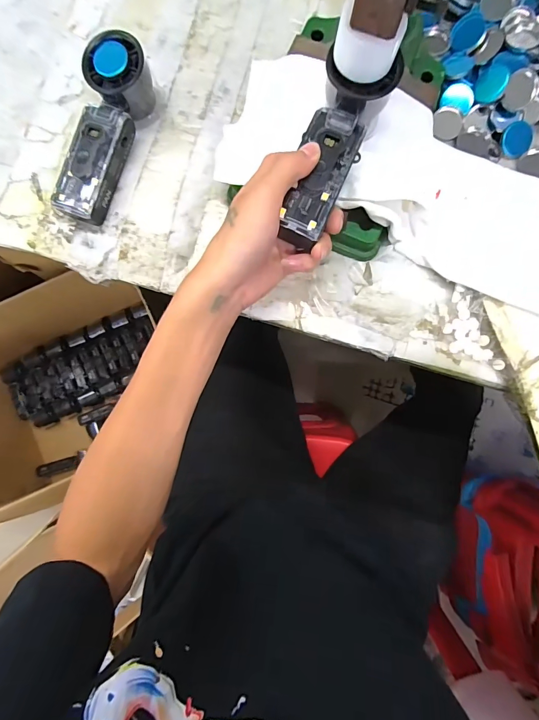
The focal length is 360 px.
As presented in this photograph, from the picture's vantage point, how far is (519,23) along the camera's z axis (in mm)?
348

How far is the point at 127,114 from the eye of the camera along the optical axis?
0.333 m

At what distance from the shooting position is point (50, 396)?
1058 mm

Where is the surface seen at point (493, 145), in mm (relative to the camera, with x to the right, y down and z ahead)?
(223, -213, 359)

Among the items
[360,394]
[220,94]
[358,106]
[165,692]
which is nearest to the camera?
[165,692]

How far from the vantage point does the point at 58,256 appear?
35.9cm

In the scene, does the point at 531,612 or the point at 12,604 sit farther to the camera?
the point at 531,612

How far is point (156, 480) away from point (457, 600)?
0.935m

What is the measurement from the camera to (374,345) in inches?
13.72

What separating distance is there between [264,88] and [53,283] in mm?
759

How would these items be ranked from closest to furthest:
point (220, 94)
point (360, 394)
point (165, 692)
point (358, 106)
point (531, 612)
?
1. point (165, 692)
2. point (358, 106)
3. point (220, 94)
4. point (531, 612)
5. point (360, 394)

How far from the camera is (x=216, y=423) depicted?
52.8 centimetres

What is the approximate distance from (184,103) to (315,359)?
822mm

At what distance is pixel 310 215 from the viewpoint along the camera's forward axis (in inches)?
10.66

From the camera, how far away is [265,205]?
0.239m

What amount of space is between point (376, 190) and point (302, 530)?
1.078 ft

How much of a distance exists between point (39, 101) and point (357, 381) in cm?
92.9

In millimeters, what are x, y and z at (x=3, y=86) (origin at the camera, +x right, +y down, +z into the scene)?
(-275, -283, 373)

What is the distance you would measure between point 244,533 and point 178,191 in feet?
1.108

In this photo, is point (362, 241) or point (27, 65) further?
point (27, 65)

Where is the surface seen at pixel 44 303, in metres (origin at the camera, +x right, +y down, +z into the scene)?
(-0.568, -0.142, 0.910)

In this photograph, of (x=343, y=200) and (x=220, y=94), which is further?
(x=220, y=94)

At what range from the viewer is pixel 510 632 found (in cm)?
66.2
